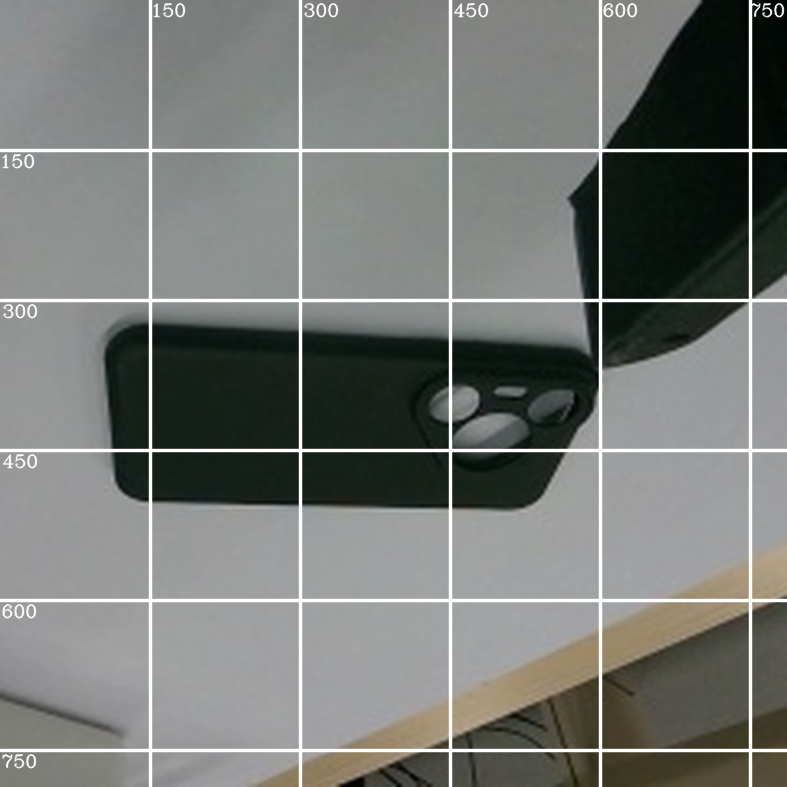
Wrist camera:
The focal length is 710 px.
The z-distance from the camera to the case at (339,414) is 24.1 cm.
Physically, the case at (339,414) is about 16.2 cm in length.
